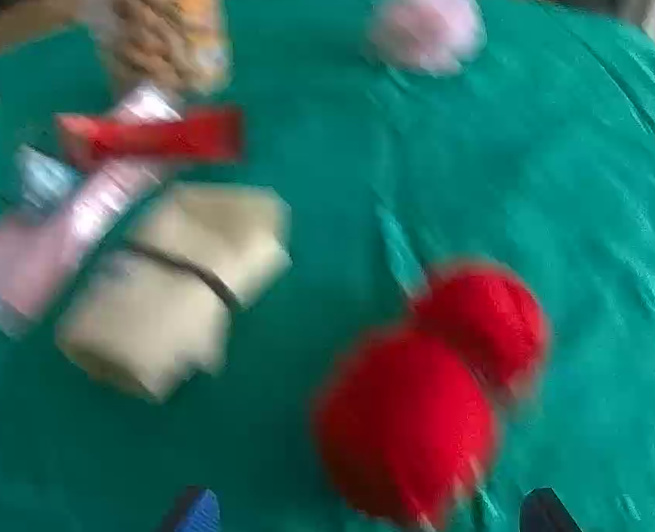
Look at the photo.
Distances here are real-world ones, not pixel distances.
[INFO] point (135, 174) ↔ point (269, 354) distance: 169 mm
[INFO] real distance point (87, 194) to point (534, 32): 504 mm
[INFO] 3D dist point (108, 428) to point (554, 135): 353 mm
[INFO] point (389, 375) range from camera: 149 mm
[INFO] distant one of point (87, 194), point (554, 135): point (554, 135)
